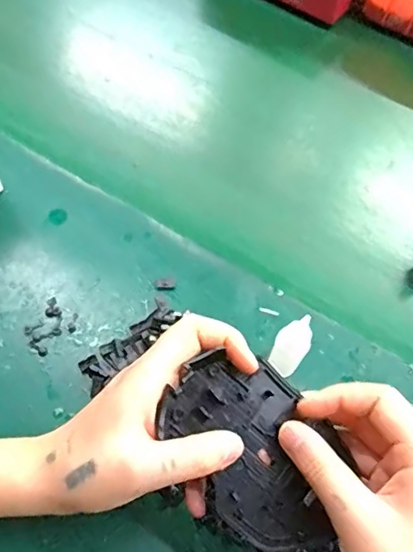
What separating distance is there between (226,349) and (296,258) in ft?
0.561

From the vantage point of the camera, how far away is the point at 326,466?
0.262 m

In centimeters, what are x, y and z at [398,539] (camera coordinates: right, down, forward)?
(8.4, 11.5, 23.7)

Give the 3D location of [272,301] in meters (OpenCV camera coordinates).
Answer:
(0.050, 0.020, 0.413)

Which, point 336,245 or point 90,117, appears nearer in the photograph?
point 336,245

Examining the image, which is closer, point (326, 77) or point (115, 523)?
point (115, 523)

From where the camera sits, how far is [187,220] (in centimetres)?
45.2

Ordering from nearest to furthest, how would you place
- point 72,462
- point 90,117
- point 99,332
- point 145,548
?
point 72,462 < point 145,548 < point 99,332 < point 90,117

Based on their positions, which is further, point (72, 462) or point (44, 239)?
point (44, 239)

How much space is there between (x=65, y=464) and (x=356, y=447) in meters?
0.156

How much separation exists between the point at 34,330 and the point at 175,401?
14.8 centimetres

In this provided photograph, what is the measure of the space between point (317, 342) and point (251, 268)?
0.077 meters

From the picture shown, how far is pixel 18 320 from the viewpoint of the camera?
0.386 meters

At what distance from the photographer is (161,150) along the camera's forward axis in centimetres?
50.2

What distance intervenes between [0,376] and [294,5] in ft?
1.672

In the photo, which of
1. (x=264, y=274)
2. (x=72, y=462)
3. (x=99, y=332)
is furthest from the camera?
(x=264, y=274)

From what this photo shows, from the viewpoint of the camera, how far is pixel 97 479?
262 millimetres

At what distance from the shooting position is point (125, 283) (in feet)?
1.347

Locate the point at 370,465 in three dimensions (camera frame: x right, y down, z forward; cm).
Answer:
(8.8, 10.1, 29.1)

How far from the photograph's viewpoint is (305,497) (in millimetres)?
286

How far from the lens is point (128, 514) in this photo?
332 millimetres

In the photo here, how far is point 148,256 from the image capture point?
0.423 meters

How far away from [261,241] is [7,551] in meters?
0.285
